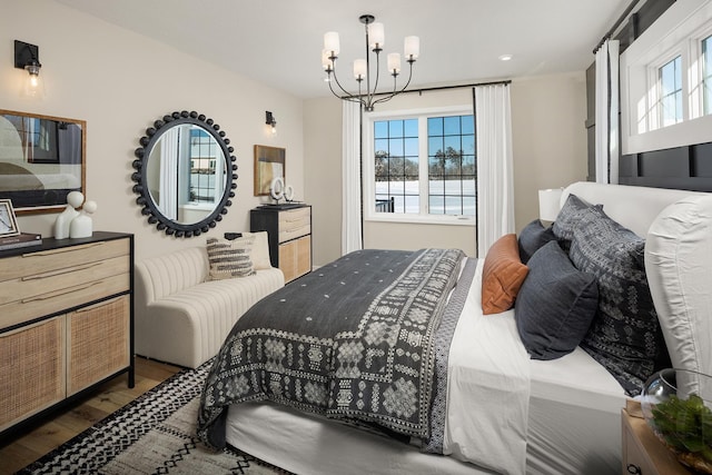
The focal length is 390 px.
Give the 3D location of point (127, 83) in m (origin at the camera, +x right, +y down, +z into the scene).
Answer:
(-1.82, -1.22, 3.14)

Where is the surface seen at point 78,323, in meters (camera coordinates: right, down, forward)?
(-1.57, 0.49, 2.23)

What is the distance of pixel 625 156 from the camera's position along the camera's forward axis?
9.91 ft

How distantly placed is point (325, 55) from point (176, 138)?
1.75 meters

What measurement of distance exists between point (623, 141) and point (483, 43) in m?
1.46

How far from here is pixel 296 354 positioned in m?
1.70

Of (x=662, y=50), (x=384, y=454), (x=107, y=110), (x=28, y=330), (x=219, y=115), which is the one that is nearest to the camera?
(x=384, y=454)

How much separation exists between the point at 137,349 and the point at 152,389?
63 centimetres

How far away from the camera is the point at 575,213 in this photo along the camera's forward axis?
216cm

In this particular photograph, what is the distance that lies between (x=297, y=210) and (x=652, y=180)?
356 cm

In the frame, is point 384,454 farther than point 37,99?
No

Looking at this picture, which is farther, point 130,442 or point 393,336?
point 130,442

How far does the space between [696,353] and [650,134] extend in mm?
1937

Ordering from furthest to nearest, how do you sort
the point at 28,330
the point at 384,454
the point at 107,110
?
the point at 107,110
the point at 28,330
the point at 384,454

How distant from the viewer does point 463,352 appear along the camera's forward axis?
1526 mm

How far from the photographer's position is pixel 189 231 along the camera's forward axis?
12.4 ft

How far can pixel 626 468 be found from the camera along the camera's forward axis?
110cm

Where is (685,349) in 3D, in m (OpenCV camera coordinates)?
(0.99, 0.34, 1.18)

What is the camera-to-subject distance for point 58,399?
7.02ft

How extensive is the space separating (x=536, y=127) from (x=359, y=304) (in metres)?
3.85

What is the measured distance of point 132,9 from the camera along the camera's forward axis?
279 cm

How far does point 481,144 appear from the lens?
15.7 ft

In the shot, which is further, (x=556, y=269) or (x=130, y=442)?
(x=130, y=442)
